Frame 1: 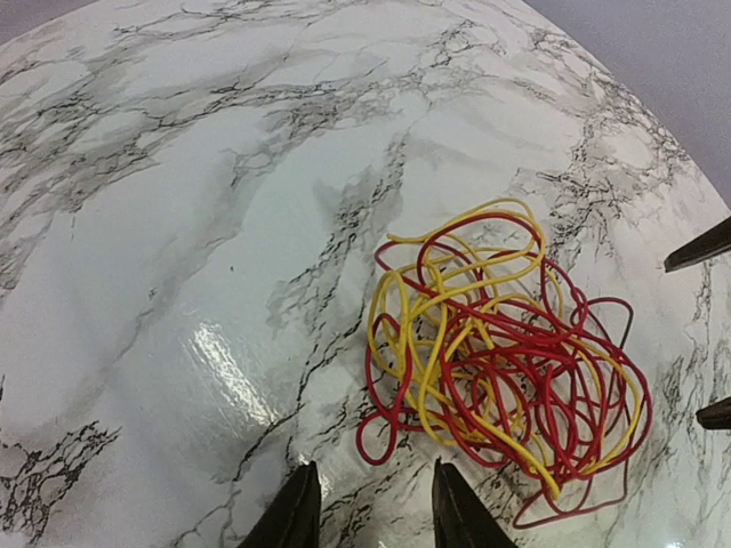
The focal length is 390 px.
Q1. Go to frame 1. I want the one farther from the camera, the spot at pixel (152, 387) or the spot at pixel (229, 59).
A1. spot at pixel (229, 59)

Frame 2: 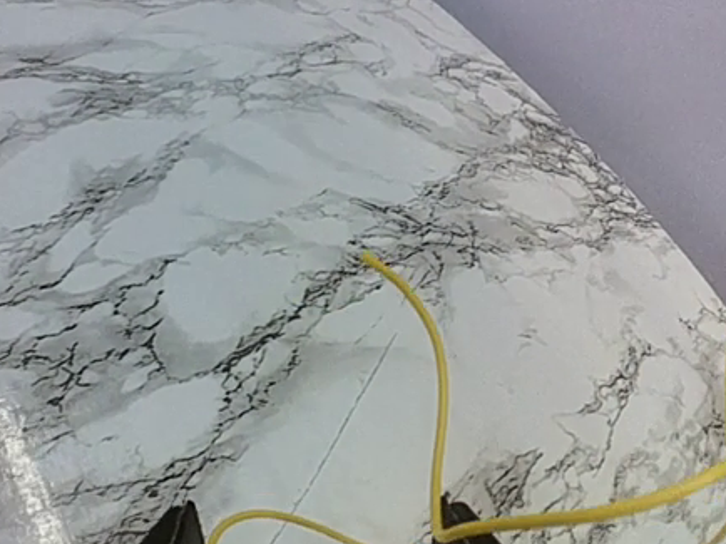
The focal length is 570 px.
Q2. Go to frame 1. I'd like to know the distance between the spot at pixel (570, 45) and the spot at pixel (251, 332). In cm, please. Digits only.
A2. 46.4

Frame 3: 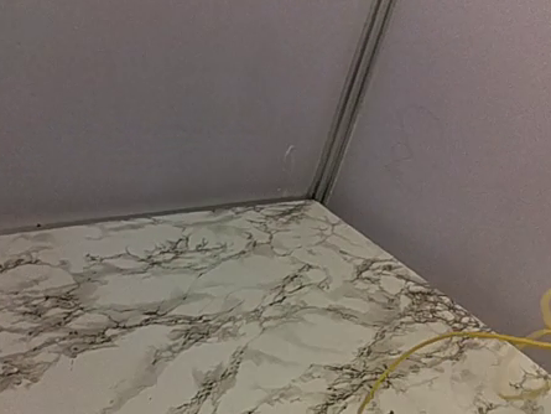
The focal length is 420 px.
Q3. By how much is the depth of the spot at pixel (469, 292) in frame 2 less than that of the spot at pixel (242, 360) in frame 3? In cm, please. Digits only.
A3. 11.0

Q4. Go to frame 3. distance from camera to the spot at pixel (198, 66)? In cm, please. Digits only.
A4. 56.2

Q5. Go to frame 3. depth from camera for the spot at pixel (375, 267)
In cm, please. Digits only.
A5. 64.0

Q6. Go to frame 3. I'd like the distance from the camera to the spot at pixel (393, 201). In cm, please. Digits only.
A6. 75.3

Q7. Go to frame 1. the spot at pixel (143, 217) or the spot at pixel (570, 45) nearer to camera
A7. spot at pixel (143, 217)

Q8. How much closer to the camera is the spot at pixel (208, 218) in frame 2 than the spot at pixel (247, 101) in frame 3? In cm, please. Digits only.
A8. 40.3

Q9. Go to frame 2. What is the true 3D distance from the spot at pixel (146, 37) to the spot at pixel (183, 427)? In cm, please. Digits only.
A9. 24.5

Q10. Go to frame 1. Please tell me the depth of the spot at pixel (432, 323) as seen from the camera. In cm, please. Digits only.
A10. 15.7

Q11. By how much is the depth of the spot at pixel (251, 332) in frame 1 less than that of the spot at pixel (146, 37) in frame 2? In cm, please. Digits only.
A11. 17.0

